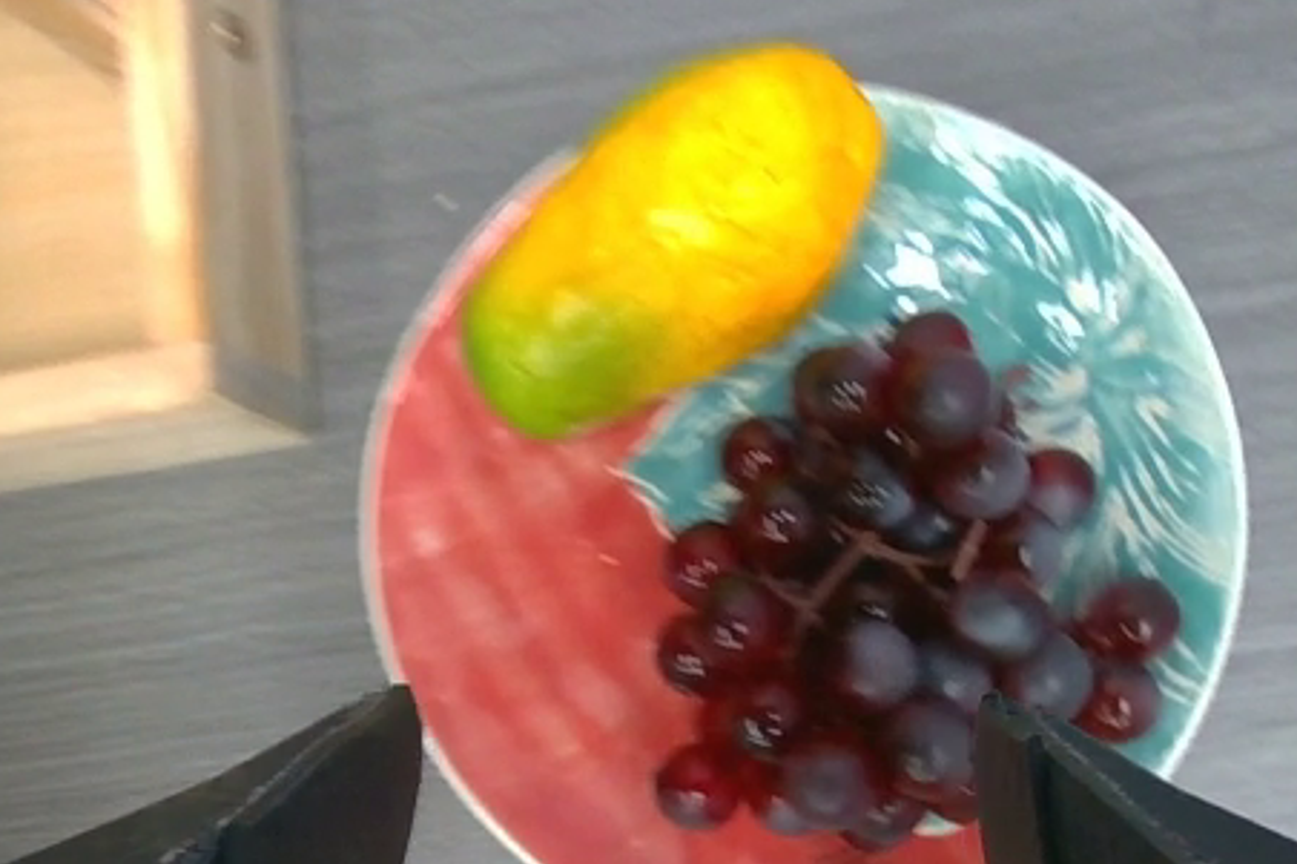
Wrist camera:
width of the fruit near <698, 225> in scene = 57mm
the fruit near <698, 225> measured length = 106mm
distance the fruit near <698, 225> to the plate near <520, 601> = 111mm
